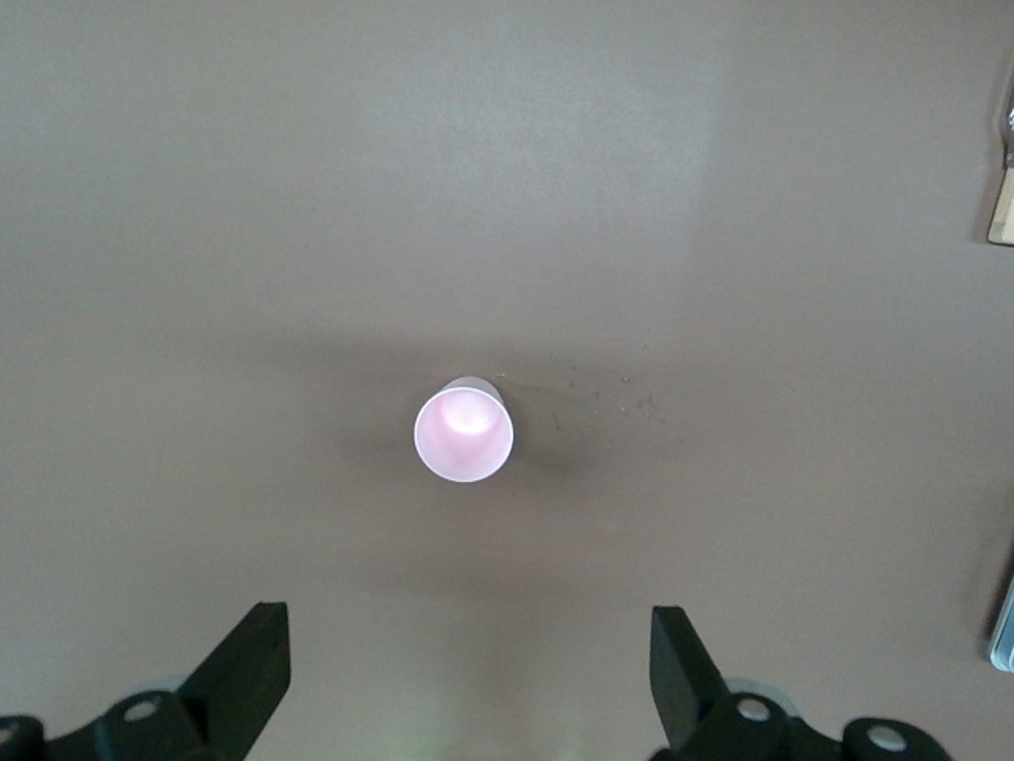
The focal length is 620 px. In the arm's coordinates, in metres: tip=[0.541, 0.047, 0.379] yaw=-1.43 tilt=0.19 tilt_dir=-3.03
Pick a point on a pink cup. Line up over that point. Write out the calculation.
Pink cup: at (463, 427)
Where the gripper would land: (501, 338)
Offset right in the image ≈ -0.036 m
Offset up in the image ≈ -0.078 m
Image right, in the arm's axes = (cos(yaw), sin(yaw)) = (cos(-1.43), sin(-1.43)) = (0.140, -0.990)
Image up, in the arm's axes = (-sin(yaw), cos(yaw)) = (0.990, 0.140)
Move = offset right × image right + offset up × image up = -0.036 × (0.140, -0.990) + (-0.078) × (0.990, 0.140) = (-0.082, 0.025) m
Target = tip + move = (0.541, 0.047) + (-0.082, 0.025) = (0.459, 0.072) m
Length of the move = √((-0.082)² + 0.025²) = 0.086 m
Lined up before the move (within 0.02 m)? 0.086 ≥ 0.02, so no
